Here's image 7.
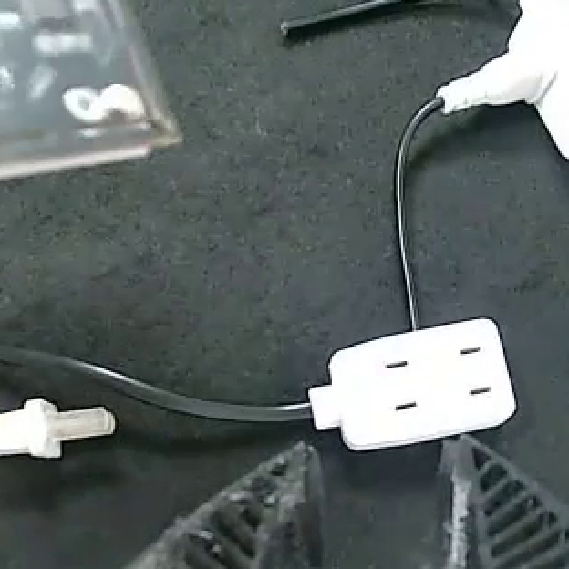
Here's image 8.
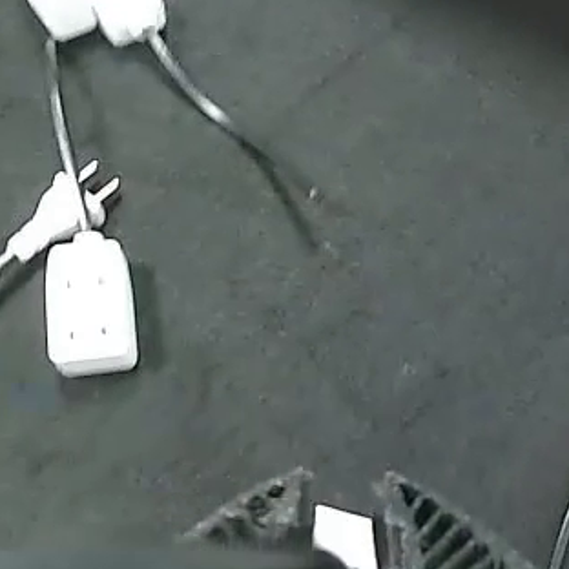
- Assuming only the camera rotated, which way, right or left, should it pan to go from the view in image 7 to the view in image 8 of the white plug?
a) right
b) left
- a
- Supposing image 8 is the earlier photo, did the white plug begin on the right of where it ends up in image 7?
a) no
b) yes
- a
